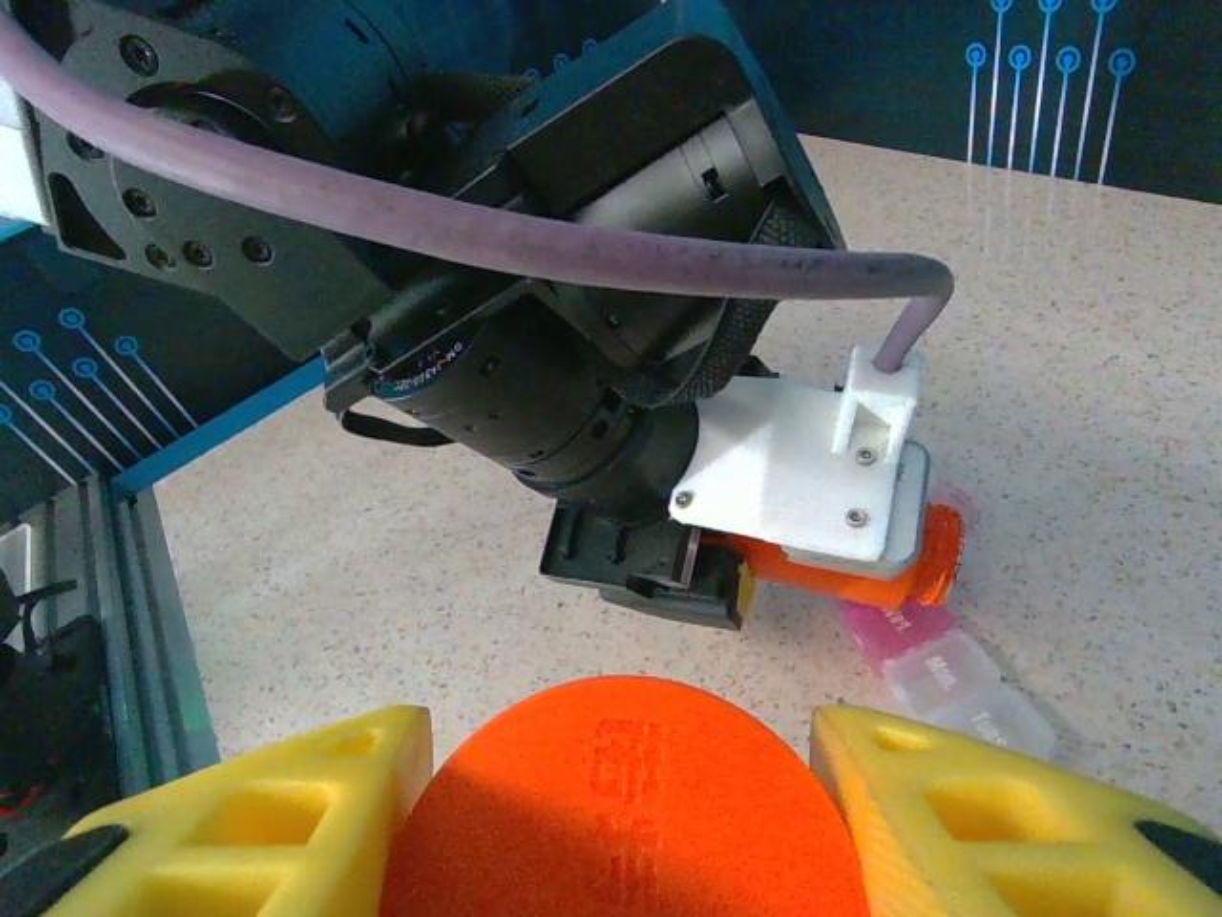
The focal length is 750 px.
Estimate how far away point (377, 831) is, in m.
0.070
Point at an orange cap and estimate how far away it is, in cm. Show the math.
Location: (617, 797)
Endpoints: (424, 796), (827, 796)
Apparent size = 827 - 424 = 403 px
True size ≈ 4.2 cm
Depth = focal length × true size / apparent size = 750 × 4.2 / 403 = 7.8 cm
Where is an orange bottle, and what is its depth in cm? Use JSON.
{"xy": [927, 581], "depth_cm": 28.8}
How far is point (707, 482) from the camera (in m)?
0.245
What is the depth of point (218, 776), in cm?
7.1
